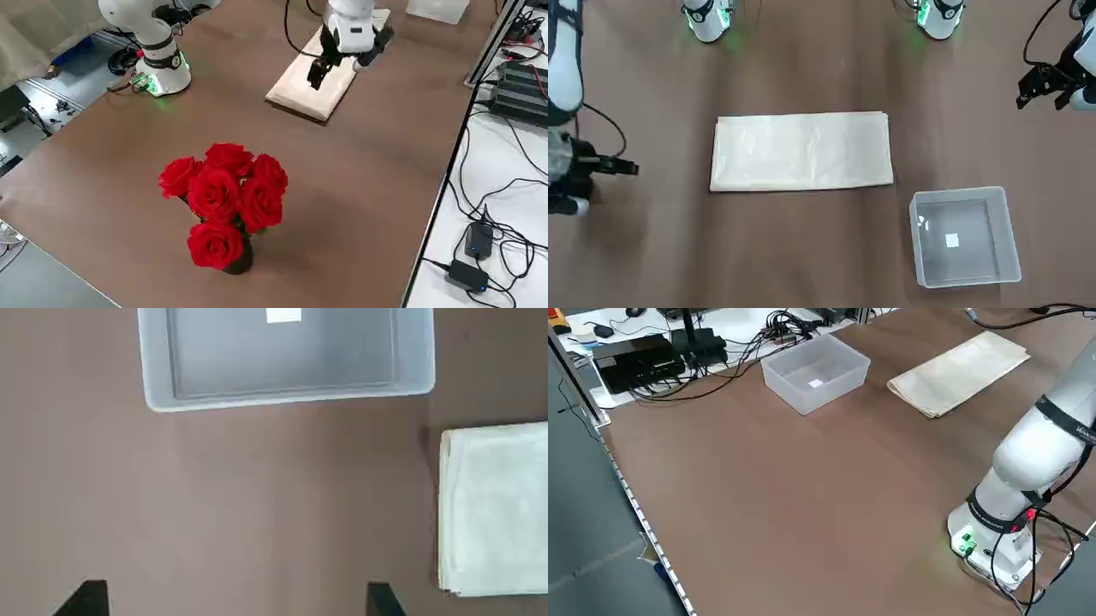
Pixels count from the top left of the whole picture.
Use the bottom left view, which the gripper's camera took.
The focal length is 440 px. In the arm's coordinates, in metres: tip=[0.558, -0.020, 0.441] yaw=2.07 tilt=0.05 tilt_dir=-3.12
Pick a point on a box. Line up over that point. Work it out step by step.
Box: at (154, 384)
Spot straight below the gripper: (256, 455)
Offset right in the image ≈ -0.118 m
Offset up in the image ≈ 0.092 m
Image right, in the arm's axes = (cos(yaw), sin(yaw)) = (cos(2.07), sin(2.07)) = (-0.479, 0.878)
Image up, in the arm's axes = (-sin(yaw), cos(yaw)) = (-0.878, -0.479)
Move = offset right × image right + offset up × image up = -0.118 × (-0.479, 0.878) + 0.092 × (-0.878, -0.479) = (-0.024, -0.148) m
Goal = tip + move = (0.558, -0.020) + (-0.024, -0.148) = (0.534, -0.168) m
Distance to move = √((-0.024)² + (-0.148)²) = 0.150 m
Already lined up (within 0.02 m)? 0.150 ≥ 0.02, so no
